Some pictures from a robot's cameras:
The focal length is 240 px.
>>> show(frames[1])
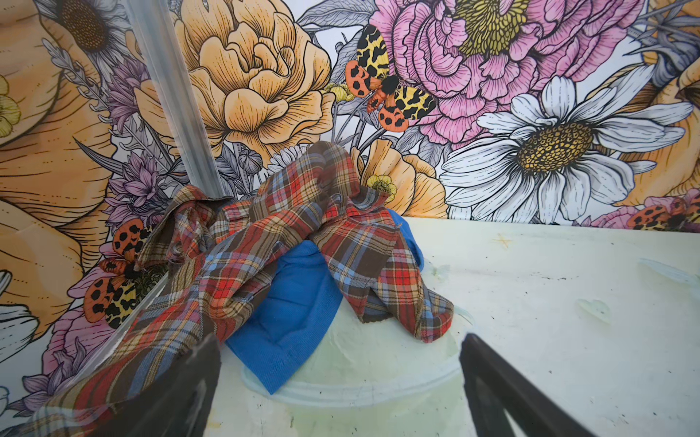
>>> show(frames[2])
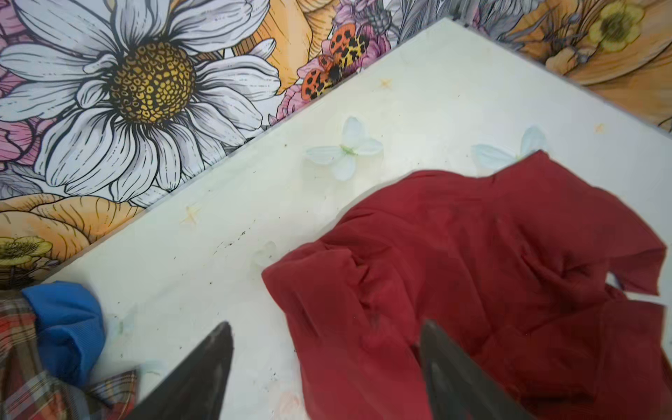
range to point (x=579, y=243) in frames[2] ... 26.4 cm
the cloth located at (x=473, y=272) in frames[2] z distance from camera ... 27.2 cm
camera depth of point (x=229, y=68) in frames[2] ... 32.0 cm
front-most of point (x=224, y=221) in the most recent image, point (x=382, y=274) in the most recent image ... Point (x=382, y=274) in the most recent image
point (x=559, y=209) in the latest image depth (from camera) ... 28.6 cm
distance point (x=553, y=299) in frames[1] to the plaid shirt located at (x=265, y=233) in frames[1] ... 38.5 cm
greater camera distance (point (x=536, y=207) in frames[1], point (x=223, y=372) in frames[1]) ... Point (x=536, y=207) in frames[1]
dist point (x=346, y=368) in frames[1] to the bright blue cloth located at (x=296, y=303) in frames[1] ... 9.8 cm
